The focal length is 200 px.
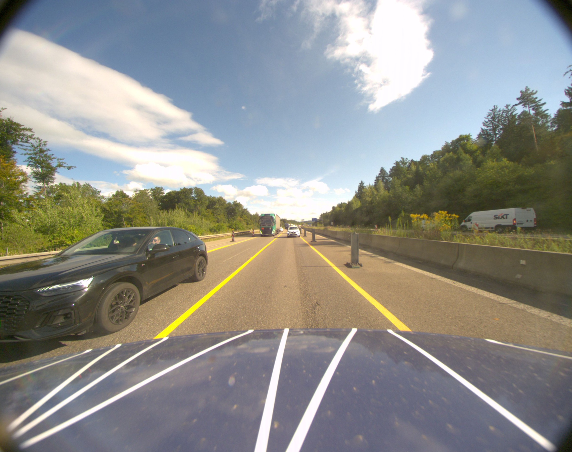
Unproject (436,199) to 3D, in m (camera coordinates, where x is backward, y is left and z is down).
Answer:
(-40.63, -30.19, -5.80)

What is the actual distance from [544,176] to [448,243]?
2793 cm

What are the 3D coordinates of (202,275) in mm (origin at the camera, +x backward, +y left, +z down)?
(-6053, 2547, 1430)

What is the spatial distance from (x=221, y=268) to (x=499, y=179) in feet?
131

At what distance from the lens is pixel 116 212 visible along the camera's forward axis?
47844 mm

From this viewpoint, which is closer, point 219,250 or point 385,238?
point 385,238

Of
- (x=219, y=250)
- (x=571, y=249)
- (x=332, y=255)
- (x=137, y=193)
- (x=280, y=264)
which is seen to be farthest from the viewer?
(x=137, y=193)

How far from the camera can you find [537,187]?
2356cm

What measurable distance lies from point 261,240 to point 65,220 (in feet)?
77.8

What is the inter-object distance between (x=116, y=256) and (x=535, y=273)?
9352 mm

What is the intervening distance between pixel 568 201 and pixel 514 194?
4349 millimetres

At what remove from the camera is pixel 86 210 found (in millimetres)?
27841

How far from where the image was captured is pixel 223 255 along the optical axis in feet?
39.9

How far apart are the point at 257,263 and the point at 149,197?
74477 millimetres

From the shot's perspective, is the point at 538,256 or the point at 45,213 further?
the point at 45,213

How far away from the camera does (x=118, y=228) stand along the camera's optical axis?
5555 cm

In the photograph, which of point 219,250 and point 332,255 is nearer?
point 332,255

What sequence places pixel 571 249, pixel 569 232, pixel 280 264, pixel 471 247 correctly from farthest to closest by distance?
pixel 569 232 > pixel 280 264 > pixel 471 247 > pixel 571 249

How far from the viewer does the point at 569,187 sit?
20.0 metres

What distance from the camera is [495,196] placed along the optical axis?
996 inches

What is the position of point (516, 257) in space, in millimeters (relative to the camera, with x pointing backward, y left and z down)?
(-4798, -5471, 685)

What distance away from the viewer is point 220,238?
93.5 feet

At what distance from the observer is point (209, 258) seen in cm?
1123
